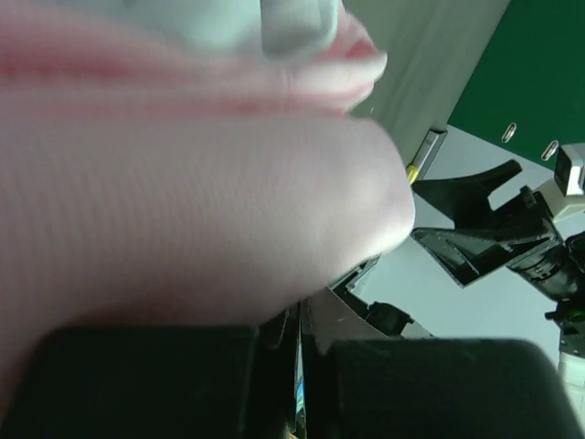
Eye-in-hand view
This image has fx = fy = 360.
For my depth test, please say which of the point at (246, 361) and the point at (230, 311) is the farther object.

the point at (230, 311)

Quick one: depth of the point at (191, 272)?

7.2 centimeters

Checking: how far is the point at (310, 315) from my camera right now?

8.9 centimeters

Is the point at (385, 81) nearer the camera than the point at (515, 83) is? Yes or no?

yes

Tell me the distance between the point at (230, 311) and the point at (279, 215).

2.4 centimeters

